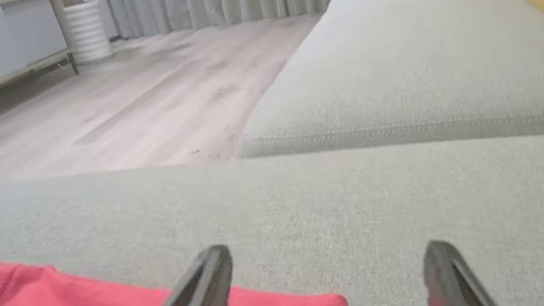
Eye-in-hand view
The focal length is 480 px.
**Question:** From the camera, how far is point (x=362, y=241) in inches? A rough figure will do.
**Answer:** 12 inches

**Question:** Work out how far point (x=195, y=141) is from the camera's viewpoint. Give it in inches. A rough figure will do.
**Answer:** 66 inches

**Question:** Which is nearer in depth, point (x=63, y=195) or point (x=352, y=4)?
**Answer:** point (x=63, y=195)

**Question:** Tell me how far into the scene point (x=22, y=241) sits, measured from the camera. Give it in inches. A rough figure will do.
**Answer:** 16 inches

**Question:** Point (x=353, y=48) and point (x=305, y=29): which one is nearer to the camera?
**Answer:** point (x=353, y=48)

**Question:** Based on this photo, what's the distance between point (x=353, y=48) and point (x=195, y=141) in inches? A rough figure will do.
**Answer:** 37 inches

